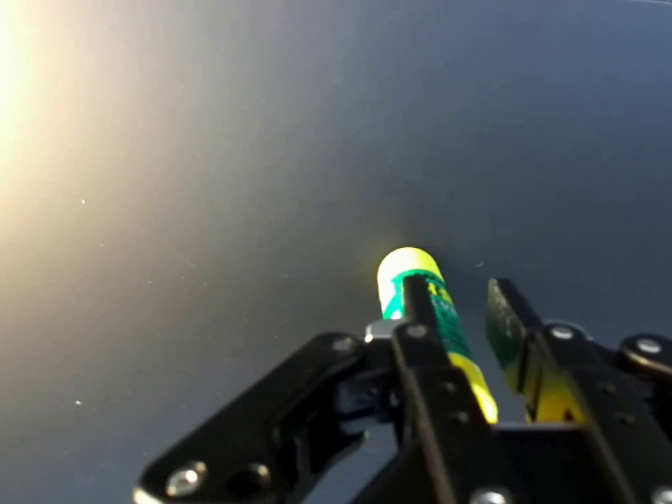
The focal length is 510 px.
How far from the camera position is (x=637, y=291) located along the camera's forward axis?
26.0cm

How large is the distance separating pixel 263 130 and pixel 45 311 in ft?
0.486

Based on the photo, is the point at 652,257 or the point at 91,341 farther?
the point at 91,341

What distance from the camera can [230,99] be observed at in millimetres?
239

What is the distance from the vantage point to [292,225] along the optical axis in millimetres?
256

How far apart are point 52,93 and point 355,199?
0.145 m

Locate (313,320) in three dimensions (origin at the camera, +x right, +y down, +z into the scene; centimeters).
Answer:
(-1.1, 3.6, 27.2)

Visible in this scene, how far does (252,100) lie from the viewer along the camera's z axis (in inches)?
9.40

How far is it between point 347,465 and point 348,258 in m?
0.130

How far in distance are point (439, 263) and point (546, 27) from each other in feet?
0.391

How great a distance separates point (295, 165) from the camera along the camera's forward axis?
0.247 meters

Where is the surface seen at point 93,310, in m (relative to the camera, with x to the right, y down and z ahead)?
(-0.125, 0.030, 0.273)

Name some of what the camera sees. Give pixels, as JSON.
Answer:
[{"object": "glue stick", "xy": [447, 321]}]

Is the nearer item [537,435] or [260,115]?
[537,435]

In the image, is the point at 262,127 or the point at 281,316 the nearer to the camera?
the point at 262,127

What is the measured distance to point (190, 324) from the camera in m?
0.274

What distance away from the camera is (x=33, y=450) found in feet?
0.990

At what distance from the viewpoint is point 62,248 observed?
26.4 cm
